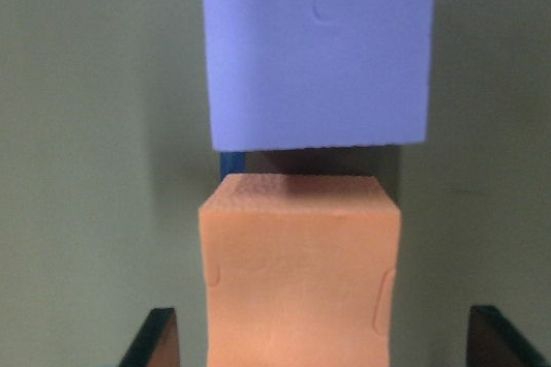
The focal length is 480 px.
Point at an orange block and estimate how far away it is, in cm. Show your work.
Position in the image: (301, 249)
Edges: (206, 283), (392, 288)
Size in the image = √((392 − 206)² + (288 − 283)²) = 186 px
Actual size ≈ 5.5 cm
Depth = focal length × actual size / size in the image = 480 × 5.5 / 186 = 14.2 cm
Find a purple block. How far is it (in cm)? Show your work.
Position in the image: (318, 35)
Edges: (207, 51), (429, 51)
Size in the image = 429 − 207 = 222 px
Actual size ≈ 5.8 cm
Depth = focal length × actual size / size in the image = 480 × 5.8 / 222 = 12.5 cm
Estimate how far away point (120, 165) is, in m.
0.198
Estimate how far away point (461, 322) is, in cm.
20.7
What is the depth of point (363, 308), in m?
0.145
